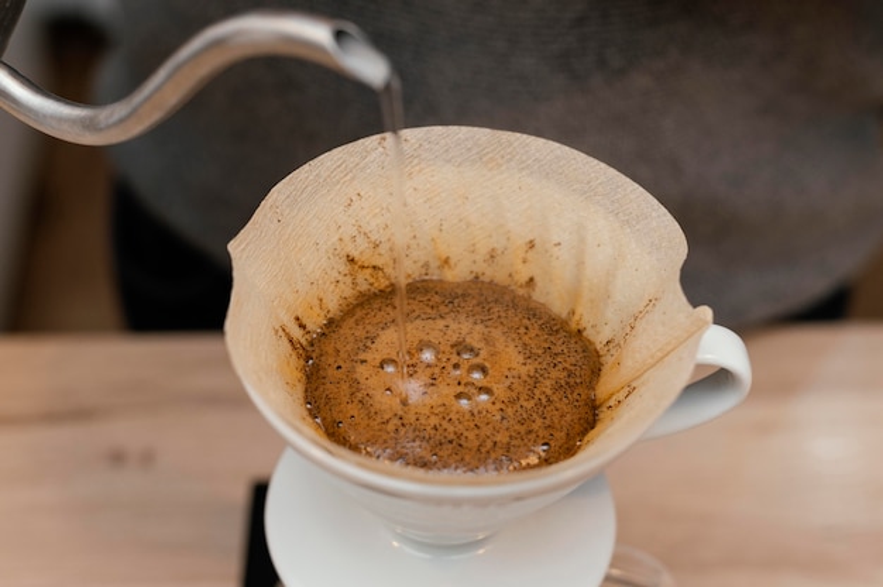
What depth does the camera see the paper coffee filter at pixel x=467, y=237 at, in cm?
42.6
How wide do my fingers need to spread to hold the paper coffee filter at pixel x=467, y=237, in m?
0.118
